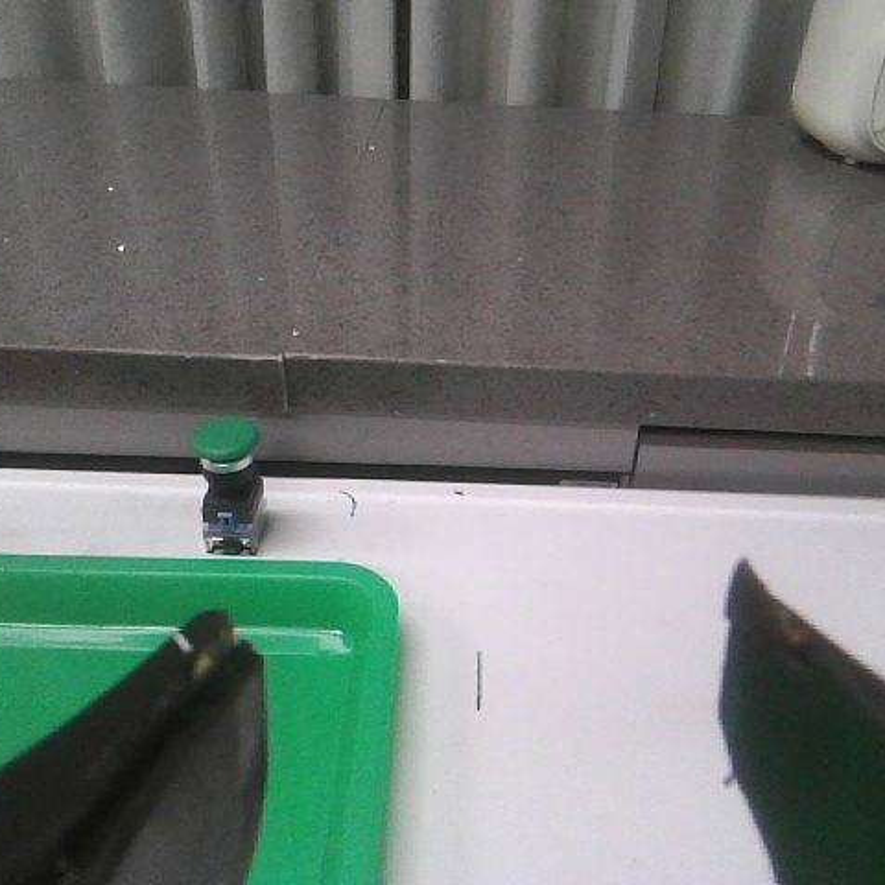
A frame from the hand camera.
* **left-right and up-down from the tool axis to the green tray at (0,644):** left by 246 millimetres and down by 202 millimetres
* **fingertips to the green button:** 416 millimetres
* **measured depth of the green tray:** 472 millimetres
